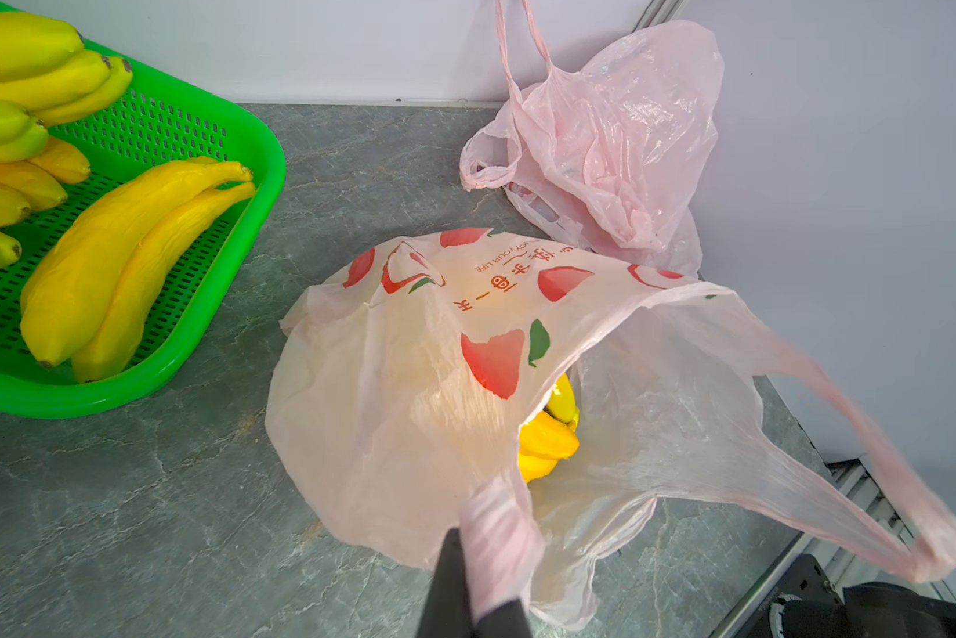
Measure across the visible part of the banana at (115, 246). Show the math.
Real size: about 17.1 cm
Edge pixels: (24, 338), (199, 164)
Size in the image = sqrt((199 - 24)^2 + (338 - 164)^2) = 247 px
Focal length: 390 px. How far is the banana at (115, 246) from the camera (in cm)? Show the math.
Distance = focal length * real size / size in the image = 390 * 17.1 / 247 = 27.0 cm
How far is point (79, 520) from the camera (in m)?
0.270
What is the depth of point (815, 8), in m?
0.525
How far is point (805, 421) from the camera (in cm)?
61.4
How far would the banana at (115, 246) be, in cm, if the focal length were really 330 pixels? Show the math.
Distance = focal length * real size / size in the image = 330 * 17.1 / 247 = 22.8 cm
